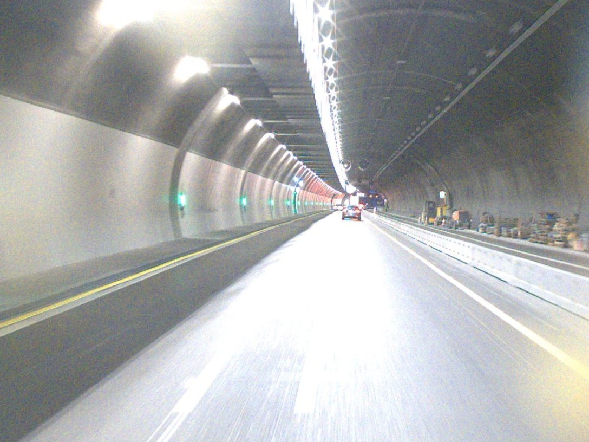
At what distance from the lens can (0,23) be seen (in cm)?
1354

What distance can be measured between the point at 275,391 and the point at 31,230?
1089 cm

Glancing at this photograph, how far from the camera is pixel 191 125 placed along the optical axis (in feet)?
98.0

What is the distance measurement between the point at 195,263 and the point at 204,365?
41.3 ft

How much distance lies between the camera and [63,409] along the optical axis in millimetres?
6661

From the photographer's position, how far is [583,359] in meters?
8.82

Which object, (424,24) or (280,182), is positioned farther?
(280,182)

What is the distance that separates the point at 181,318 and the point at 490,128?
41.2 meters

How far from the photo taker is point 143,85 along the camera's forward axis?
2229cm

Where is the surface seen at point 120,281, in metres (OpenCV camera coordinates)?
(-3.17, 1.06, 16.34)

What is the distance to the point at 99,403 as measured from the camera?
682 centimetres

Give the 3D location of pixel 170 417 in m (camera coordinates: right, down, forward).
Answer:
(-0.90, 1.36, 6.48)

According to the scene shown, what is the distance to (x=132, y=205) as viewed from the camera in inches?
986

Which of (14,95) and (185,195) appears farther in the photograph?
(185,195)

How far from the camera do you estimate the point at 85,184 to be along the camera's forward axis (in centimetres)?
2048

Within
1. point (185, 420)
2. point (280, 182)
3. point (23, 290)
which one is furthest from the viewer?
point (280, 182)

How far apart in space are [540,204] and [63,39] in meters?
36.5

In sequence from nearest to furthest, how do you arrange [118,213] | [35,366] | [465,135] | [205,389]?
1. [205,389]
2. [35,366]
3. [118,213]
4. [465,135]

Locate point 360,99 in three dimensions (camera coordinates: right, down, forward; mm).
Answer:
(4294, -7453, 56224)

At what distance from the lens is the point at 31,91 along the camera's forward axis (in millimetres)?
15914

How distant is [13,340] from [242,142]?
3346 centimetres

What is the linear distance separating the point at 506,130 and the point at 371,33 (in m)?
15.9
